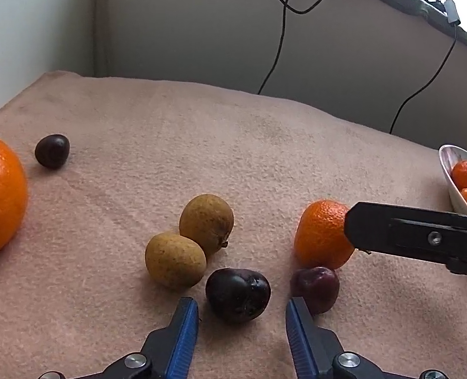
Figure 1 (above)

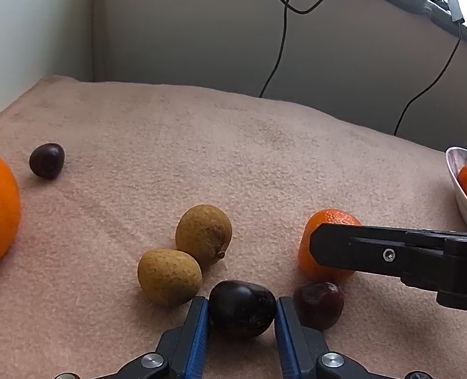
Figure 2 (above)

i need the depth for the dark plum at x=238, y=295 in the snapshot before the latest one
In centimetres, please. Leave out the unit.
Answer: 11.2
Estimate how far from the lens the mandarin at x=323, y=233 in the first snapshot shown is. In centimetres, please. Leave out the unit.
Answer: 13.7
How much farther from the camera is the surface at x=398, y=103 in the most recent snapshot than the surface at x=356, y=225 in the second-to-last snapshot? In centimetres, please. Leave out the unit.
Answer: 30.9
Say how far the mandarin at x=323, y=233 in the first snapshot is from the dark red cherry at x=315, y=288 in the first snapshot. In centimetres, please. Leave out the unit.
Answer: 2.7
